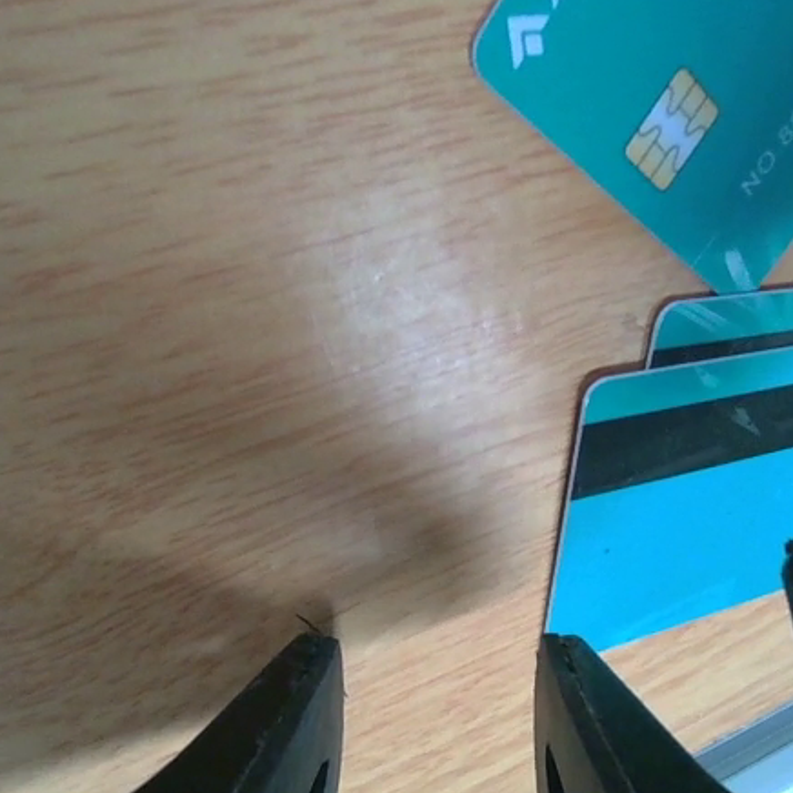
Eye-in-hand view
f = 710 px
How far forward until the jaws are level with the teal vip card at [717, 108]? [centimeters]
1.9
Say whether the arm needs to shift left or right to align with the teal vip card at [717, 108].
right
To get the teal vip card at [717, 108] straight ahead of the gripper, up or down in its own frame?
up
